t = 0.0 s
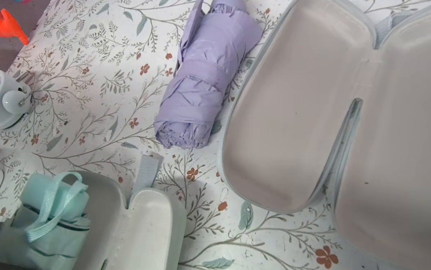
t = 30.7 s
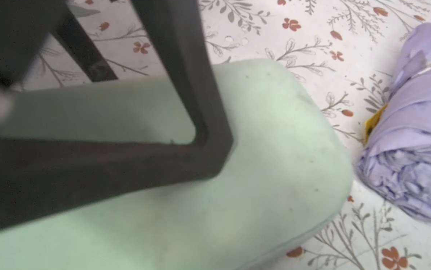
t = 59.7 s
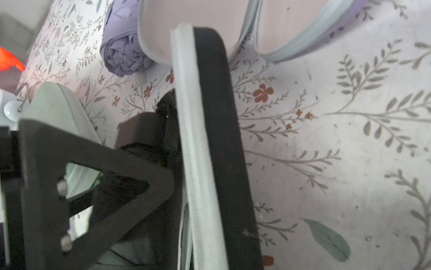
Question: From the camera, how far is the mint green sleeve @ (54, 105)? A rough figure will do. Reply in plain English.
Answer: Its depth is about 29 cm.

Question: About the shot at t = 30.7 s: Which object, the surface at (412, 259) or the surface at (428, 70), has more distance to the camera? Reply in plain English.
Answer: The surface at (428, 70), I'd say.

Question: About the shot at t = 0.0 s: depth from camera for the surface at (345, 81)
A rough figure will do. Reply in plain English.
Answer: Roughly 21 cm from the viewpoint.

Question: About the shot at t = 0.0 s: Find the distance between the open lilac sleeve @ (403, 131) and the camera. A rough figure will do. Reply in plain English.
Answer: The depth is 18 cm.

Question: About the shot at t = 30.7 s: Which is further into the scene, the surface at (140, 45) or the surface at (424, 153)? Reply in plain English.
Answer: Probably the surface at (140, 45).

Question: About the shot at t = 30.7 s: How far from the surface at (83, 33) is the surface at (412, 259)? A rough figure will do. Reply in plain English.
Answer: The distance is about 18 cm.

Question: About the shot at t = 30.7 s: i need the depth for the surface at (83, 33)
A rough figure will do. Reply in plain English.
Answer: It's 10 cm away.

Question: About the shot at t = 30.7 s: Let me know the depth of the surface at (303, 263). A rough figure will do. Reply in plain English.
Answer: The depth is 11 cm.

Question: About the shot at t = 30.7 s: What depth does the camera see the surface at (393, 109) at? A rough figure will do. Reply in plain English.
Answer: It's about 12 cm away.

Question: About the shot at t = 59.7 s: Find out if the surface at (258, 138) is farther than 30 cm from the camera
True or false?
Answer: False.

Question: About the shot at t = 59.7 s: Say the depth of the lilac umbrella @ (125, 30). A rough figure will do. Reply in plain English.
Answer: Estimated at 24 cm.

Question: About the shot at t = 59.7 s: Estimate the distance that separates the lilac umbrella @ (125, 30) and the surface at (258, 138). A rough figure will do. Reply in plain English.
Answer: My estimate is 17 cm.

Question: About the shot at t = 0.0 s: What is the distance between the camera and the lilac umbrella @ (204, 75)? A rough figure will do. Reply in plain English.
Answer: I'd estimate 24 cm.

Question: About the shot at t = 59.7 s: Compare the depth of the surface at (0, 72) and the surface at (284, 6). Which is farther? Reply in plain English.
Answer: It would be the surface at (0, 72).

